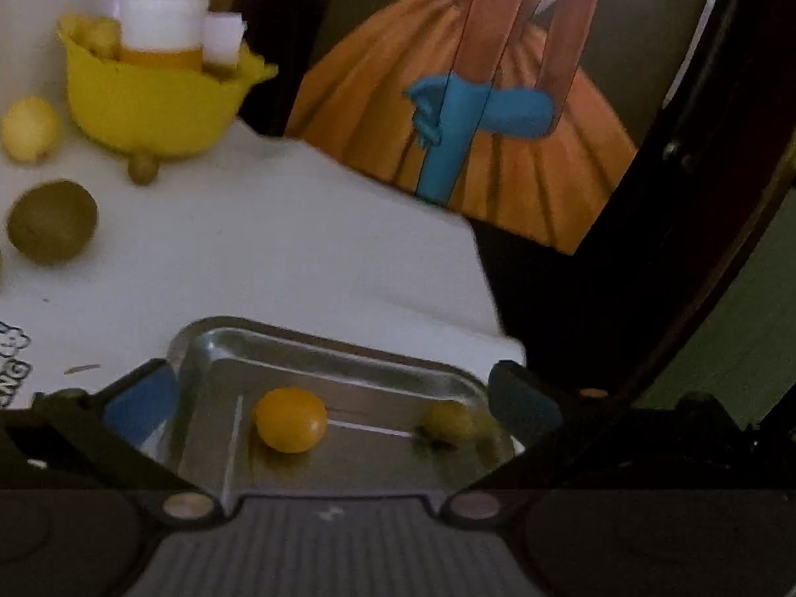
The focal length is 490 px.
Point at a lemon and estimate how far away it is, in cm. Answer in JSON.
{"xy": [29, 132], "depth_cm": 33.2}
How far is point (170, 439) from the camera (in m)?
0.211
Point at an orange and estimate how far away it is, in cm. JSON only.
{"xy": [288, 417], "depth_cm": 22.3}
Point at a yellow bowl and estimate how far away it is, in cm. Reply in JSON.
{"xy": [164, 111], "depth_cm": 37.9}
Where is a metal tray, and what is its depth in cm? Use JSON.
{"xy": [227, 364], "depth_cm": 26.9}
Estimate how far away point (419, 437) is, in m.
0.269
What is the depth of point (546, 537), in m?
0.049
